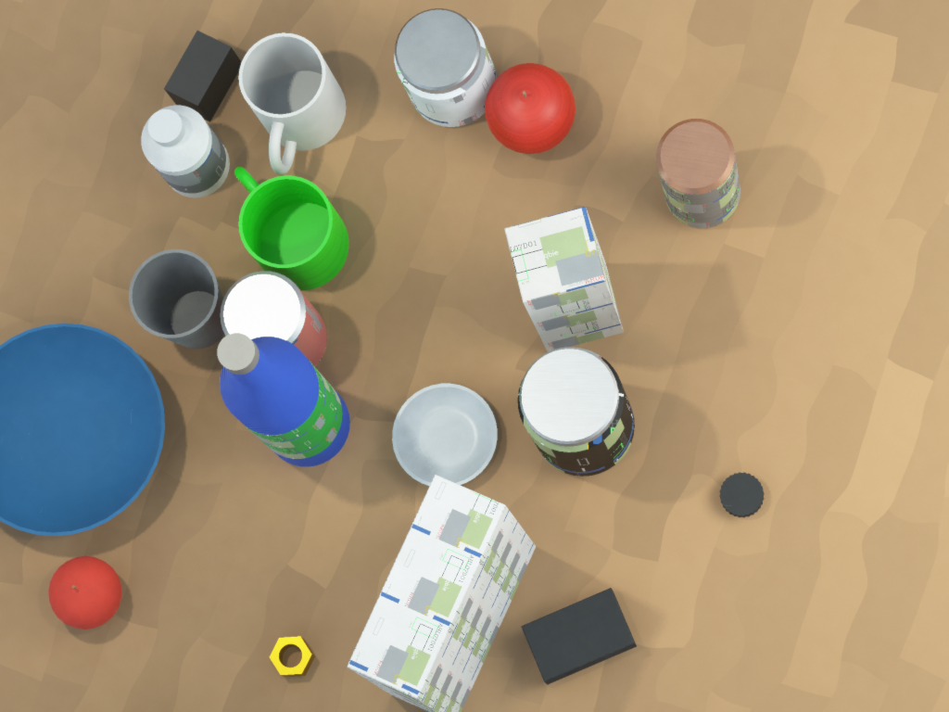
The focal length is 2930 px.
gripper opening for the box @ [578, 636] - 0.2 feet
the box @ [578, 636] observed depth - 8.1 feet
true width of the can @ [699, 172] - 0.2 feet
